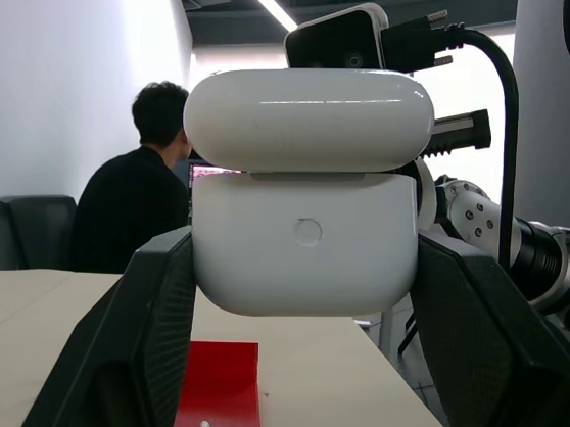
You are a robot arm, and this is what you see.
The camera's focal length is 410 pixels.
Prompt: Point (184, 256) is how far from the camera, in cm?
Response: The camera is 8.5 centimeters from point (184, 256).

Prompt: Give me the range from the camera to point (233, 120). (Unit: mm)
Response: Maybe 78 millimeters.

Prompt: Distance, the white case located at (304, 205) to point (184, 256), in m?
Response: Somewhere around 0.028 meters.

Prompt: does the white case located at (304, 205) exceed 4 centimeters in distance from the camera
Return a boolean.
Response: true

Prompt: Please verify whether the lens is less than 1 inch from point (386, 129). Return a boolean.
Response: false

